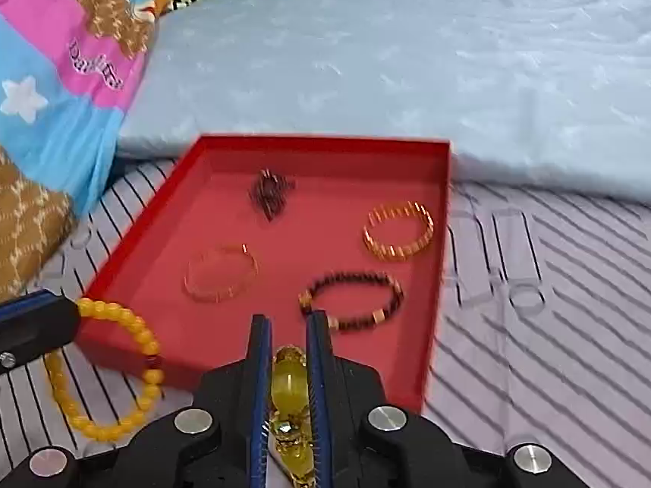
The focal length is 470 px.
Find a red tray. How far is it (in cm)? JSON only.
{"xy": [205, 208], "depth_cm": 44.5}
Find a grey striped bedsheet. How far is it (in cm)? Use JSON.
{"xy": [618, 335], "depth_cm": 26.0}
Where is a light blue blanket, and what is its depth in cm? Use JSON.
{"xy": [563, 71], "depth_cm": 47.4}
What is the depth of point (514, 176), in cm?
37.4
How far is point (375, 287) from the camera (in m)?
0.34
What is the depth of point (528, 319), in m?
0.29
